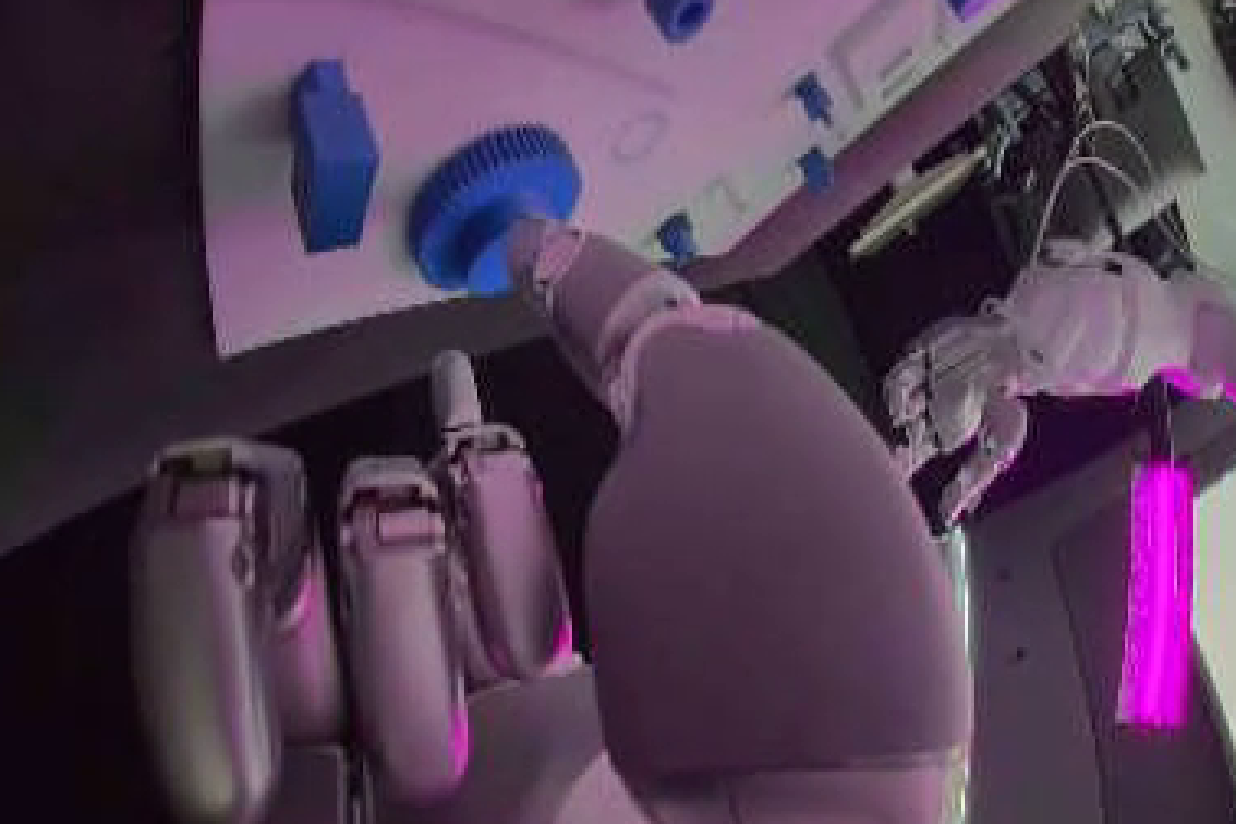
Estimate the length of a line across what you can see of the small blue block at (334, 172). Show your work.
Actual size ~ 3.3 cm
Edges: (326, 59), (340, 248)
Size in pixels = sqrt((340 - 326)**2 + (248 - 59)**2) = 190 px
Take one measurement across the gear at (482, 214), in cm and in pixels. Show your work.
Actual size ~ 5.4 cm
Edges: (425, 278), (555, 135)
Size in pixels = sqrt((555 - 425)**2 + (278 - 135)**2) = 193 px
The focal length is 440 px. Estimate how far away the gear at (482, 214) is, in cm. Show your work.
Distance from the camera = focal length * actual size / size in pixels = 440 * 5.4 / 193 = 12.3 cm
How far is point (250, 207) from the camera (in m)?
0.086
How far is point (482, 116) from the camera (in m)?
0.110
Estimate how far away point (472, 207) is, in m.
0.122
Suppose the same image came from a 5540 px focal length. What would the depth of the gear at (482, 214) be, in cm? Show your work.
Distance from the camera = focal length * actual size / size in pixels = 5540 * 5.4 / 193 = 155.0 cm
